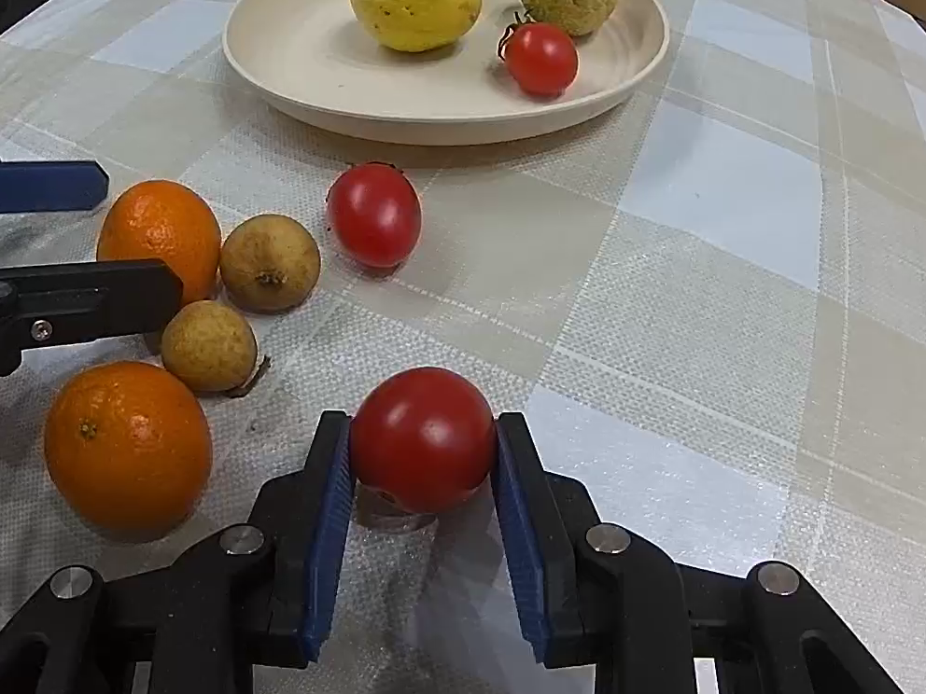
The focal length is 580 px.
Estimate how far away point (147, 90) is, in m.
0.249
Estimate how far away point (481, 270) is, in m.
0.171
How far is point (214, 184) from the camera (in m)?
0.202
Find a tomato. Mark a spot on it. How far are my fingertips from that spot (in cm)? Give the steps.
Where the fingertips would meet: pixel (425, 452), depth ≈ 12.9 cm
Tomato: pixel (421, 437), depth ≈ 10.5 cm
Forward = object depth - fingertip depth = 10.5 - 12.9 = -2.4 cm
Right of the fingertips ≈ -0.1 cm
Down from the fingertips ≈ -1.0 cm
Distance = √(forward² + right² + down²) = √((-2.4)² + (-0.1)² + (-1.0)²) = 2.6 cm
